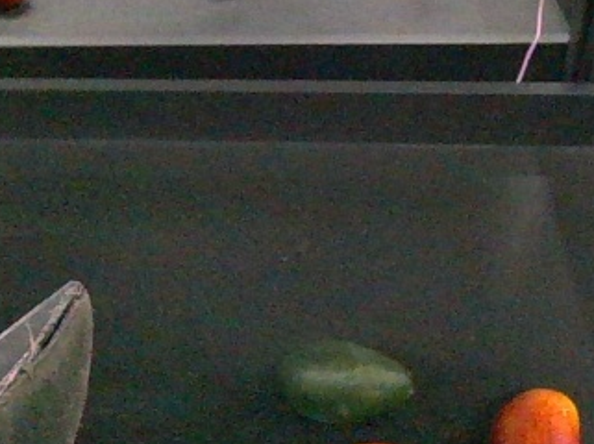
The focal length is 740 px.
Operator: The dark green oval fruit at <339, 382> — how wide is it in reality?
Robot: 2.3 inches
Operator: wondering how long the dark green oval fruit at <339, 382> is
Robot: 3.8 inches
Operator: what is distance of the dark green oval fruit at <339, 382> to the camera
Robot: 20.8 inches
